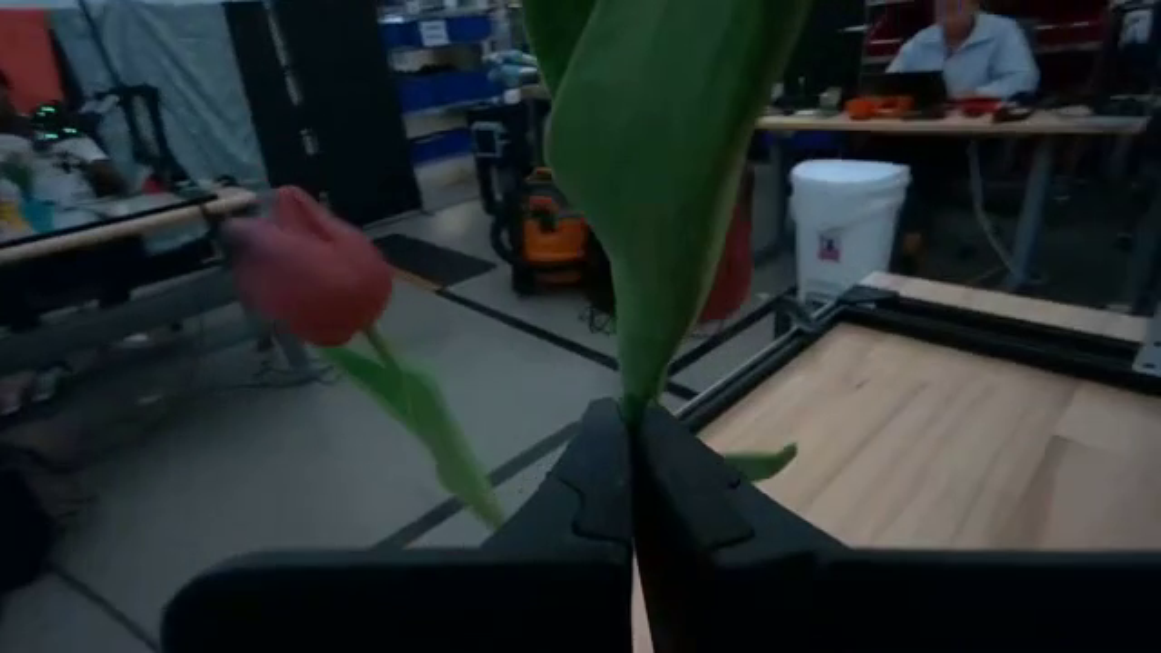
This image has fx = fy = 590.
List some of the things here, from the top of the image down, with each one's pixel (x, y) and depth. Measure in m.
- blue storage bin: [463, 86], 5.066 m
- black laptop: [927, 89], 2.460 m
- white plastic bucket: [844, 213], 2.311 m
- orange vacuum cleaner: [550, 240], 2.961 m

